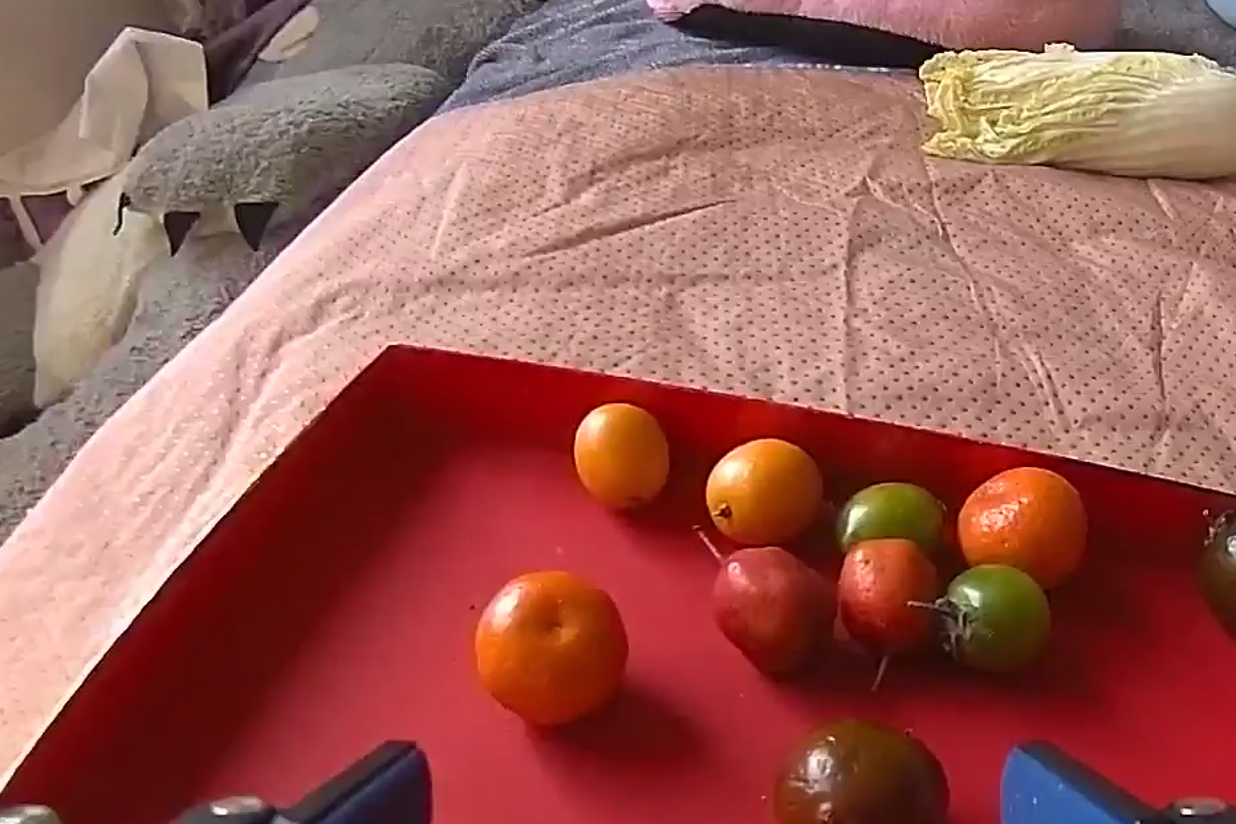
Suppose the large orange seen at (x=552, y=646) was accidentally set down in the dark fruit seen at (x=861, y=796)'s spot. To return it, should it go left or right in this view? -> left
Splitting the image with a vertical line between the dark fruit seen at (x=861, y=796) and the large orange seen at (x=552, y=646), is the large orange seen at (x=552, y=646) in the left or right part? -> left
